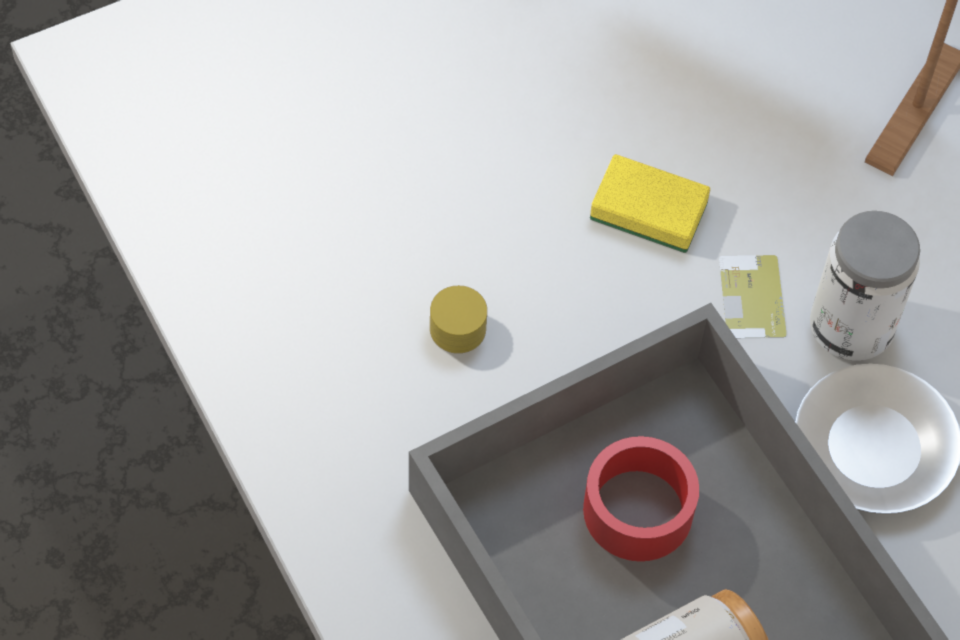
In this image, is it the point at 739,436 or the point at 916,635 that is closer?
the point at 916,635

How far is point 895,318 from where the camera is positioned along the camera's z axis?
2.082 metres

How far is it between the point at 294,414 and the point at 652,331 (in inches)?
12.66

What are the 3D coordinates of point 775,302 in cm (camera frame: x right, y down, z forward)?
(26.8, -1.6, 216.3)

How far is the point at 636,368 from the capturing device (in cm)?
207.5

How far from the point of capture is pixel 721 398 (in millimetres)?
2110

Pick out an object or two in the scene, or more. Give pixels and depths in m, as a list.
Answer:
- plate (882,436): 2.095 m
- sponge (650,203): 2.180 m

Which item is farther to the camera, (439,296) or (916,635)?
(439,296)

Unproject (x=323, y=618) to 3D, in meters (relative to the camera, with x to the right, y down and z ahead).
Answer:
(-0.131, 0.250, 1.998)

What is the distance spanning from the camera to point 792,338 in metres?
2.145

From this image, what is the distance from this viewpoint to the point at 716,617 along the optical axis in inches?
75.33

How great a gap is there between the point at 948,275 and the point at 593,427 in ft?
1.205

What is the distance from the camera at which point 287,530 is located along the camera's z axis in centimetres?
203.7

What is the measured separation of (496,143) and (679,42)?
0.214m

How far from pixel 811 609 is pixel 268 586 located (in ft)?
3.635

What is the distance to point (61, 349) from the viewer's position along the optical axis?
313.1 centimetres

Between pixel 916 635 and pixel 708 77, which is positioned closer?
pixel 916 635

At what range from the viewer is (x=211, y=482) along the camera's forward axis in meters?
3.042
